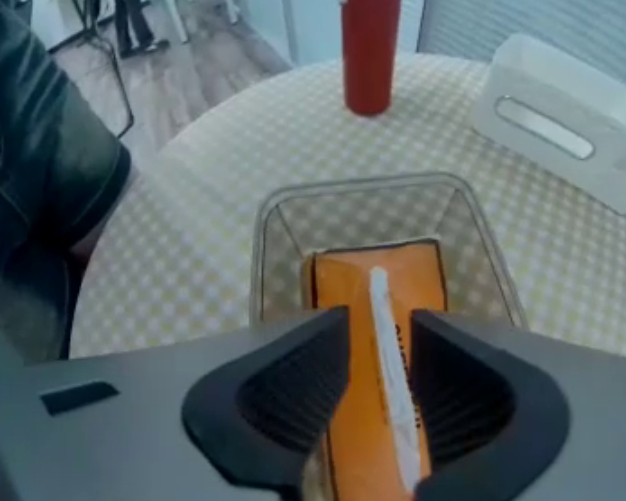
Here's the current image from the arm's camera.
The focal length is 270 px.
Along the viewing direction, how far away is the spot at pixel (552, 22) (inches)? 10.5 inches
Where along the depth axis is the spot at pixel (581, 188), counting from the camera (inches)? 8.4 inches
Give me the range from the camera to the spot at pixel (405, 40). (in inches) 23.5 inches
